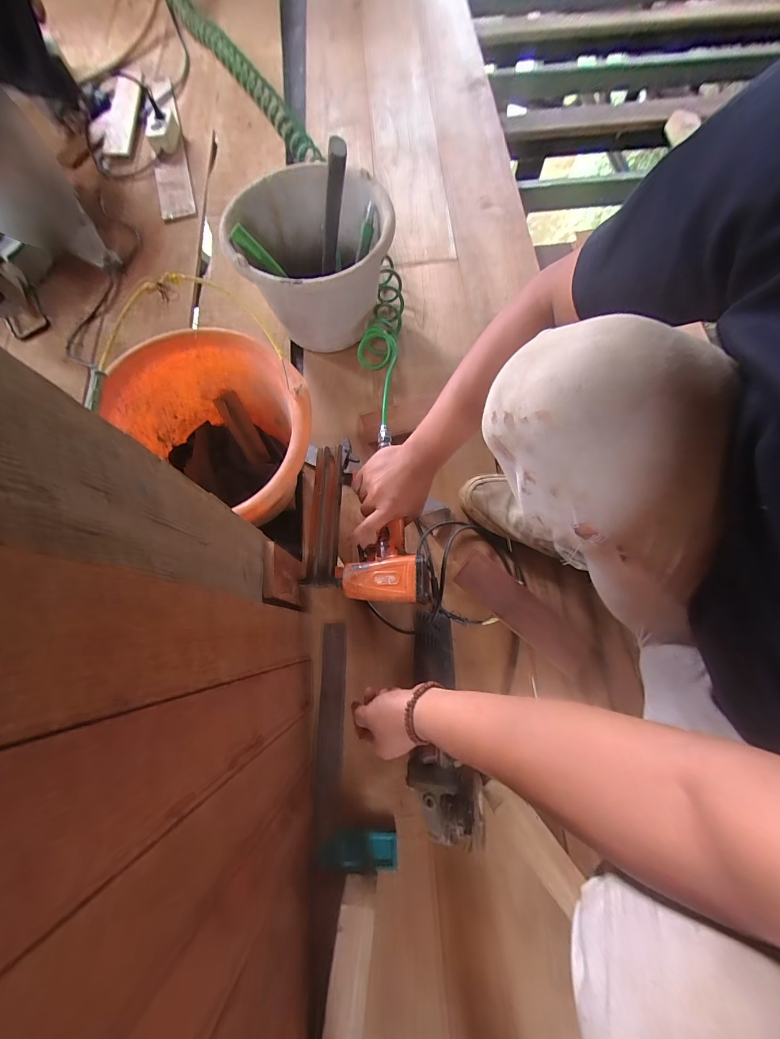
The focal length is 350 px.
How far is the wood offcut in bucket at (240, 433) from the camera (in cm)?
59.1
